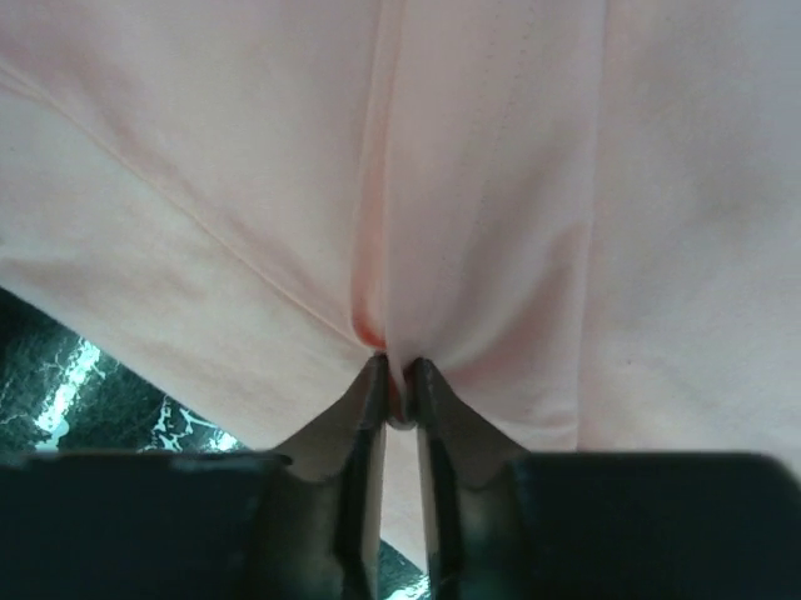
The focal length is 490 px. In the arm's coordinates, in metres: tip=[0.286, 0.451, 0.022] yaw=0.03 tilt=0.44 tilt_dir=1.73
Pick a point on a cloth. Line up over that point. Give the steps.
Cloth: pixel (538, 196)
Spot straight below the gripper: (399, 369)
Gap right in the image: about 0.037 m
Gap up in the image: about 0.053 m
Image right, in the arm's axes = (cos(yaw), sin(yaw)) = (cos(0.03), sin(0.03)) = (1.000, 0.030)
Image up, in the arm's axes = (-sin(yaw), cos(yaw)) = (-0.030, 1.000)
Move = gap right * image right + gap up * image up = 0.037 * (1.000, 0.030) + 0.053 * (-0.030, 1.000) = (0.035, 0.054) m
Target = tip + move = (0.286, 0.451) + (0.035, 0.054) = (0.321, 0.505) m
Distance to move = sqrt(0.035^2 + 0.054^2) = 0.064 m
Lined up already (within 0.02 m)? 0.064 >= 0.02, so no
